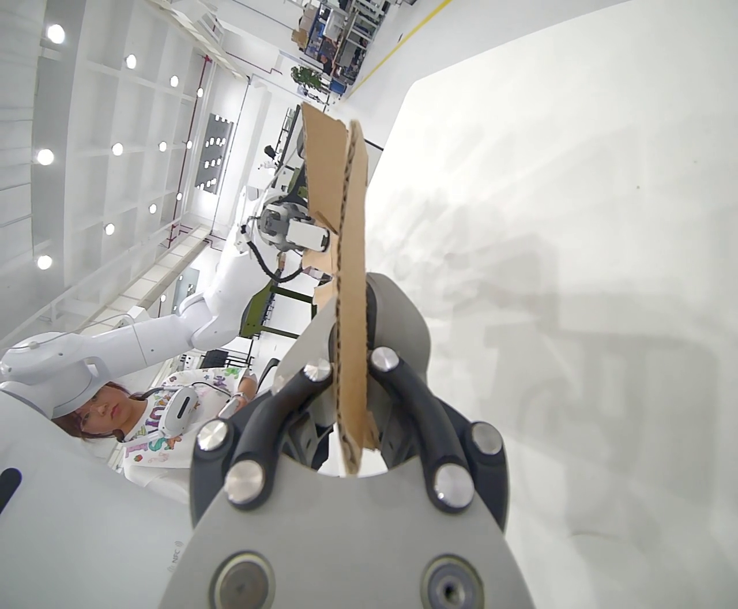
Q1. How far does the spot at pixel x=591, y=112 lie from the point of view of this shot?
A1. Approximately 0.183 meters.

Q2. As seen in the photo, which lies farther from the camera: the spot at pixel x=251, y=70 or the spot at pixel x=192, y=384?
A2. The spot at pixel x=251, y=70.

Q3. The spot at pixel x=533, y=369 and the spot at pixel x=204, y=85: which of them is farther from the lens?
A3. The spot at pixel x=204, y=85.

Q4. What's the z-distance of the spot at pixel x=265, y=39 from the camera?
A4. Approximately 3.507 meters.

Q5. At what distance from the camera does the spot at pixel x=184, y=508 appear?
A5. Approximately 0.405 meters.

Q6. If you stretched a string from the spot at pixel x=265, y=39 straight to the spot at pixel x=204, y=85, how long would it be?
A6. Approximately 1.950 meters.

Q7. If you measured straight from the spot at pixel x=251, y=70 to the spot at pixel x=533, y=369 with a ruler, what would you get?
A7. Approximately 5.691 meters.

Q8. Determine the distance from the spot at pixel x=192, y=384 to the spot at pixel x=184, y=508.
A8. Approximately 0.605 meters.

